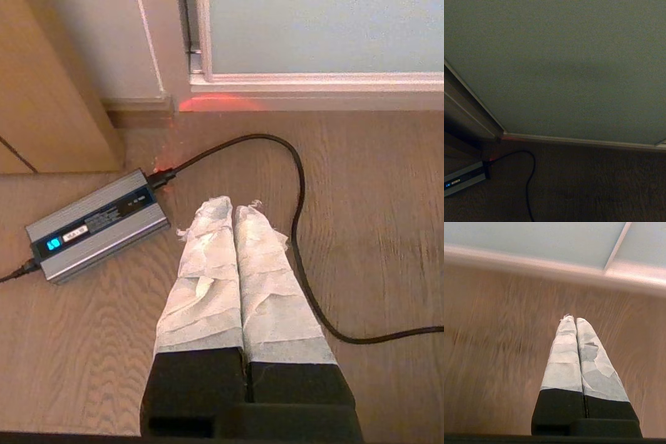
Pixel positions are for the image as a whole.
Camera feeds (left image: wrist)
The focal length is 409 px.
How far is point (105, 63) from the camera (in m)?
0.645
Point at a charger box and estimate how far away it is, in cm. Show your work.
Position in the image: (98, 226)
Endpoints: (35, 259), (155, 196)
Size in the image = √((155 − 35)² + (259 − 196)²) = 136 px
Real size ≈ 22.6 cm
Depth = focal length × real size ÷ size in the image = 409 × 22.6 ÷ 136 = 68.0 cm
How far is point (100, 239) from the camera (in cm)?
68.1
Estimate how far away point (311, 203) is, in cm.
72.1
